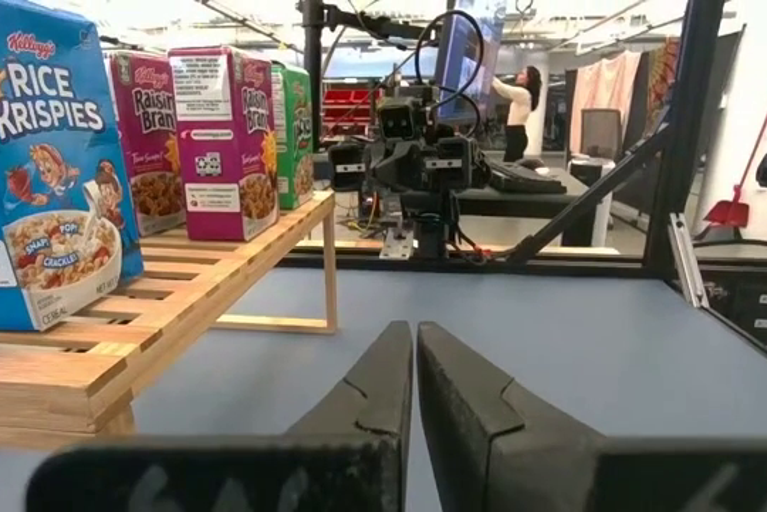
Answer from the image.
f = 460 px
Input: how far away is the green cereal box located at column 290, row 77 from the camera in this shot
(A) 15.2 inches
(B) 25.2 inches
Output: (A) 15.2 inches
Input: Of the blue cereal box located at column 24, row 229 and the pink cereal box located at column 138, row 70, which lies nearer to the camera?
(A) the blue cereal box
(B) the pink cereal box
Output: (A) the blue cereal box
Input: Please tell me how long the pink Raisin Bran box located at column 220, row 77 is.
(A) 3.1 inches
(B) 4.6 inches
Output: (B) 4.6 inches
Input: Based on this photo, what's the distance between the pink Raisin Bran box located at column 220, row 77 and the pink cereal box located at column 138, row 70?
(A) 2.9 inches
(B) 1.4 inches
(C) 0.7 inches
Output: (A) 2.9 inches
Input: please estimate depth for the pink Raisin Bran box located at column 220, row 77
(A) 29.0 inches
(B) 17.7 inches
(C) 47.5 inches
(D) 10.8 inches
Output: (D) 10.8 inches
